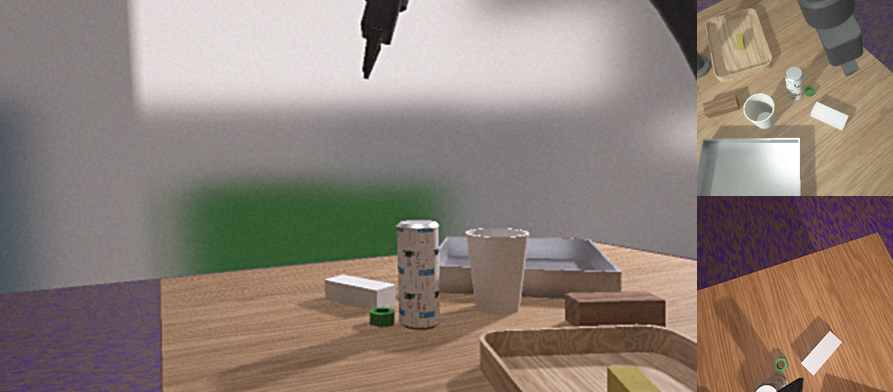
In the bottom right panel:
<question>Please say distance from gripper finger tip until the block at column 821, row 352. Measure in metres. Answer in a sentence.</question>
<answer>From the fingertips, the distance to the block at column 821, row 352 comes to 0.308 m.</answer>
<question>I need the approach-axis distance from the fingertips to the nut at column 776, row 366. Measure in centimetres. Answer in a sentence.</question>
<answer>Along where the gripper points, the separation between its tips and the nut at column 776, row 366 is 29.9 cm.</answer>
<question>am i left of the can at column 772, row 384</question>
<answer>No</answer>
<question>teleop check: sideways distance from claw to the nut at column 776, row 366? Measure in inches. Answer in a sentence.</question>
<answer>The arm's lateral step to align the jaws with the nut at column 776, row 366 is 5.1 in left.</answer>
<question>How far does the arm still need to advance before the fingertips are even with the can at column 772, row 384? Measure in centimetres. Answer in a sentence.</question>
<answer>Along the gripper's pointing direction, the can at column 772, row 384 lies ahead of the fingertips by 18.4 cm.</answer>
